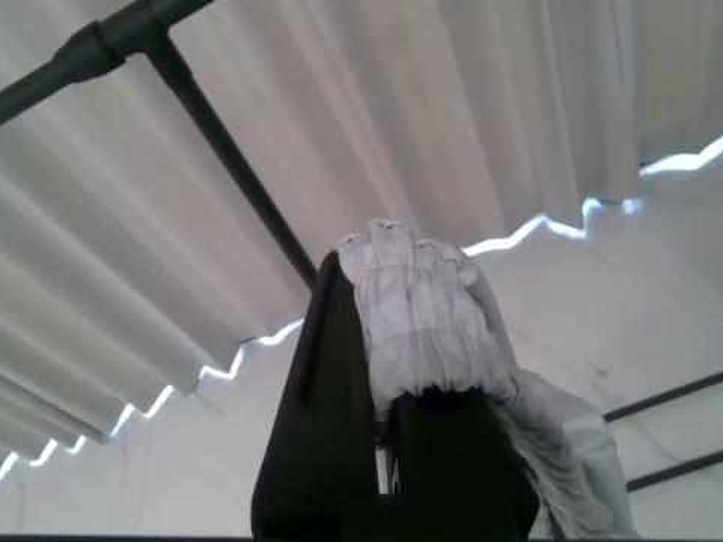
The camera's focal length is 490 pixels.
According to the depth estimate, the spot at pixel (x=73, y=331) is one hundred forty centimetres from the camera.
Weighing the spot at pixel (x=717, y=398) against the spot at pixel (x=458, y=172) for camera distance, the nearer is the spot at pixel (x=717, y=398).
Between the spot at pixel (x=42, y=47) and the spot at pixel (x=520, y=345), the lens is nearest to the spot at pixel (x=42, y=47).
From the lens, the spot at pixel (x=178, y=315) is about one hundred forty-nine centimetres away.
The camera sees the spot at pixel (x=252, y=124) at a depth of one hundred seventeen centimetres.
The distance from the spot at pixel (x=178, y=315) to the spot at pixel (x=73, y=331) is thirty-one centimetres.
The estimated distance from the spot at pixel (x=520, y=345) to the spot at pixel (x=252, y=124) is eighty-nine centimetres.
